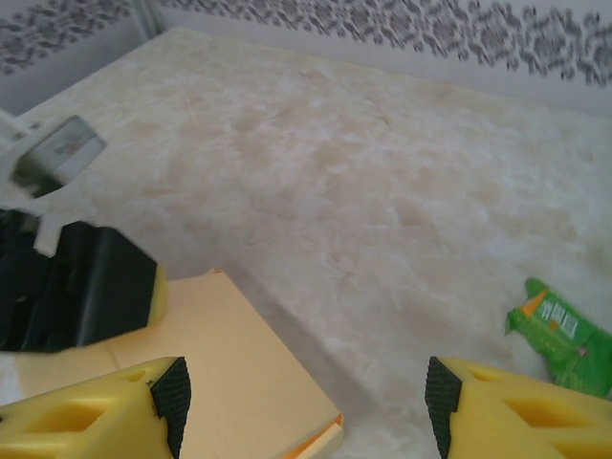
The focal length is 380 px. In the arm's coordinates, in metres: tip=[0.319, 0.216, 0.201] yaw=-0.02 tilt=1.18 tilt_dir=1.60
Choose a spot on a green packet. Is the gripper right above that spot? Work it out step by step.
Green packet: at (559, 330)
Going straight down, the gripper lands: below the picture
Gap right in the picture ≈ 0.161 m
Gap up in the picture ≈ 0.087 m
Picture right, in the arm's axes = (cos(yaw), sin(yaw)) = (cos(-0.02), sin(-0.02)) = (1.000, -0.020)
Picture up, in the arm's axes = (-sin(yaw), cos(yaw)) = (0.020, 1.000)
Move = gap right × picture right + gap up × picture up = 0.161 × (1.000, -0.020) + 0.087 × (0.020, 1.000) = (0.163, 0.084) m
New position = tip + move = (0.319, 0.216) + (0.163, 0.084) = (0.482, 0.300) m
Distance to move = √(0.163² + 0.084²) = 0.183 m
Lined up (within 0.02 m)? 0.183 ≥ 0.02, so no
